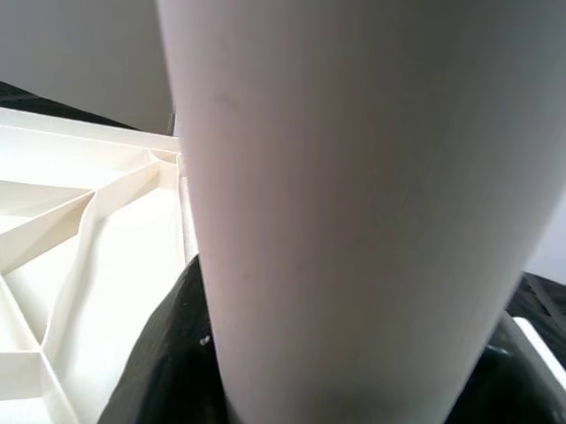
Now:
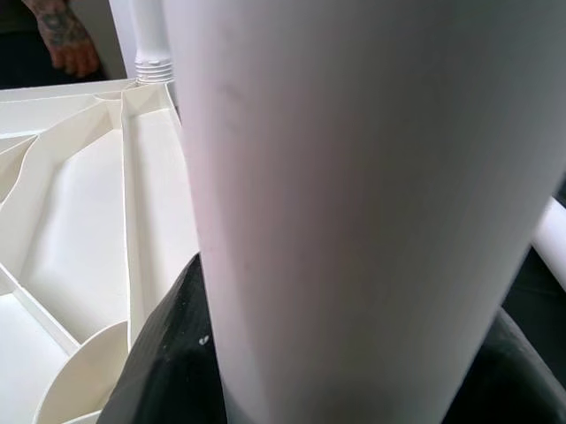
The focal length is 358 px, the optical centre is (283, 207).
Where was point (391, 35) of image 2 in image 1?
out of view
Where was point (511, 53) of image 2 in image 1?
out of view
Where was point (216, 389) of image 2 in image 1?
on the gripper
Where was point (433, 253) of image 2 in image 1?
out of view
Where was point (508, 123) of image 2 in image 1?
out of view
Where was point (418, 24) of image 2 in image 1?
out of view
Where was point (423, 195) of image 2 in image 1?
out of view
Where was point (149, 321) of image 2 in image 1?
on the gripper
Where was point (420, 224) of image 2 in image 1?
out of view
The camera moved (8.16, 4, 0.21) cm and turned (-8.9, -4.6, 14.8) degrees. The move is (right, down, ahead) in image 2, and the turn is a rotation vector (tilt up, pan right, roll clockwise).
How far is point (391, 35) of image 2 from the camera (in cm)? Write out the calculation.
In image 1: out of view, so can't triangulate
Depth ≈ 4.0 cm
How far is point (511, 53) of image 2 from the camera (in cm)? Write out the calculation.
In image 1: out of view, so can't triangulate
Depth ≈ 4.1 cm
